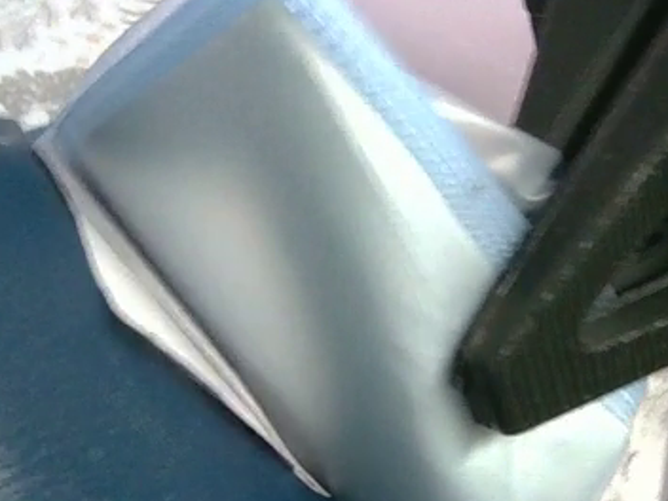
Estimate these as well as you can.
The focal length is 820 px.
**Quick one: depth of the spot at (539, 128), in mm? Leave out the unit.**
114

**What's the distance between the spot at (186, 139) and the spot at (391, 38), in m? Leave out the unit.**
0.829

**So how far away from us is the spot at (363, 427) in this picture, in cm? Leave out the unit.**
9.9

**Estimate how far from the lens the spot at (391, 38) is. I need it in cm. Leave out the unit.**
88.0

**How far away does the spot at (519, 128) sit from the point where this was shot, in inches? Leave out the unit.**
4.6

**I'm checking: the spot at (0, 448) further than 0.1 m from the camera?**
No.

